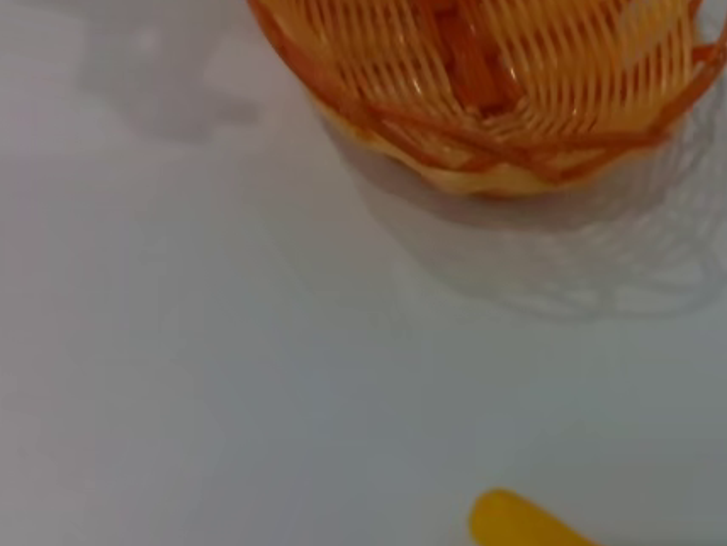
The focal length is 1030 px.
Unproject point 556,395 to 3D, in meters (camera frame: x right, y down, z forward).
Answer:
(0.045, 0.029, 0.239)

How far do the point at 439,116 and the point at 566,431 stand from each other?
0.09 metres

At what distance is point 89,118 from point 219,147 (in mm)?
39

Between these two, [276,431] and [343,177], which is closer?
[276,431]

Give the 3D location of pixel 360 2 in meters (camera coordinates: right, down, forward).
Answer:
(-0.001, -0.078, 0.302)

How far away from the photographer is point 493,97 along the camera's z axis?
0.28 meters

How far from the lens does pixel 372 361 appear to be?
0.811 feet

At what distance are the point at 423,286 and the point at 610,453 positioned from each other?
2.46 inches

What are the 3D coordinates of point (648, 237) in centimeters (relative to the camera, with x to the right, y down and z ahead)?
(7.3, -0.9, 26.2)

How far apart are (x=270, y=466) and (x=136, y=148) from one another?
4.12 inches

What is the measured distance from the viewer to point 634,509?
222 mm

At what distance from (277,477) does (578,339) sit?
0.258ft

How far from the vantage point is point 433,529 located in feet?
0.73

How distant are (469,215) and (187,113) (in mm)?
87

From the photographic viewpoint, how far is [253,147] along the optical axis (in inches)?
11.33

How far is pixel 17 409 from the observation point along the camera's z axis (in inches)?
9.71

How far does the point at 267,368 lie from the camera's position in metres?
0.25

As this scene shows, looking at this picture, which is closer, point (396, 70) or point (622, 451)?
point (622, 451)

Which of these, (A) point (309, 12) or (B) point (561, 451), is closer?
(B) point (561, 451)

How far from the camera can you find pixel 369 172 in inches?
11.04

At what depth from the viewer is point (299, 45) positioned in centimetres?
27.6
